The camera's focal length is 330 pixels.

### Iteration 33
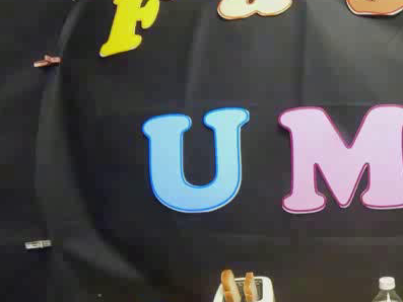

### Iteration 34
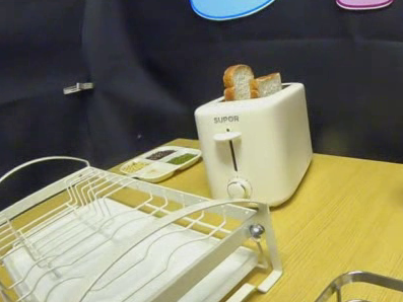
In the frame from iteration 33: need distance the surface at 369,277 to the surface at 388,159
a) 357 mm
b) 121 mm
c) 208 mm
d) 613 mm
a
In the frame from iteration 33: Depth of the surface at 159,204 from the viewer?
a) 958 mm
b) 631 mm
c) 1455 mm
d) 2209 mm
a

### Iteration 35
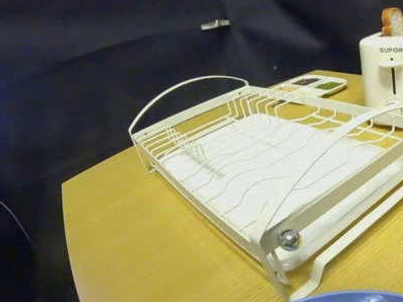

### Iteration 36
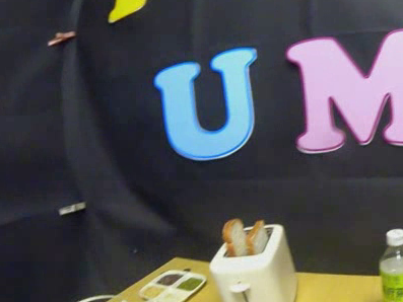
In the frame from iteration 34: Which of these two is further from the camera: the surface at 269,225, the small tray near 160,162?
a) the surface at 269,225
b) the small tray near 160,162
b
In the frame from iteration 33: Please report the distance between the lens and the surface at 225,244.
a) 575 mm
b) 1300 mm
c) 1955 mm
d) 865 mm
d
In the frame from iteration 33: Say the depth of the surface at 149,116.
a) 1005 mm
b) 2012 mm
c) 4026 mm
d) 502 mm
a
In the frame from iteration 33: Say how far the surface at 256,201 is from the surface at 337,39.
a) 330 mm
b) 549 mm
b
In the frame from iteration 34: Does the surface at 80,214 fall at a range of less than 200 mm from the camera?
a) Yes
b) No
b
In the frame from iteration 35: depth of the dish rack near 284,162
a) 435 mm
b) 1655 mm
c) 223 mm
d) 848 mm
a
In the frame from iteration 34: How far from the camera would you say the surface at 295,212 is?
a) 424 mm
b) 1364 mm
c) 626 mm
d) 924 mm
a
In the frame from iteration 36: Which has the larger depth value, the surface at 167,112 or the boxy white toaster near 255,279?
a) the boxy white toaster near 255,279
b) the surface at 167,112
b
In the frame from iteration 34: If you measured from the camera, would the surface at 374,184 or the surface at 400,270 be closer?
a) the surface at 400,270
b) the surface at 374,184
a
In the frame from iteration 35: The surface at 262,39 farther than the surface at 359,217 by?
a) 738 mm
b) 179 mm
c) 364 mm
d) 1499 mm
a
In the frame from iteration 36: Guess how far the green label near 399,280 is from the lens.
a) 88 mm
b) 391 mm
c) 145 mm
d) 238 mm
b
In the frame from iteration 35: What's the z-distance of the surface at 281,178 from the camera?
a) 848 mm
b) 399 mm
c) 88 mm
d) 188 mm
b
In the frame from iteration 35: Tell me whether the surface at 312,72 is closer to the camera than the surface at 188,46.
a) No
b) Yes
b
